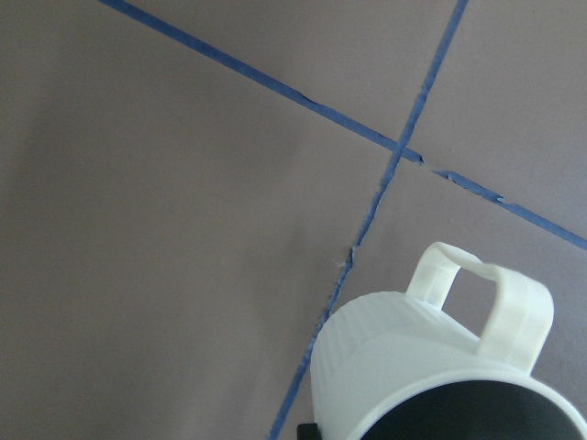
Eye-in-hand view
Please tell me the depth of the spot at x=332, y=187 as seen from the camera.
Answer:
roughly 40.8 centimetres
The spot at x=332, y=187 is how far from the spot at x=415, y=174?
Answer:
roughly 8.4 centimetres
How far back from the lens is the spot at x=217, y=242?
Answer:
roughly 39.5 centimetres
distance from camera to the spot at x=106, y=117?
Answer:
roughly 37.4 centimetres
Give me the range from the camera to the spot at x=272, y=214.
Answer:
roughly 40.1 centimetres
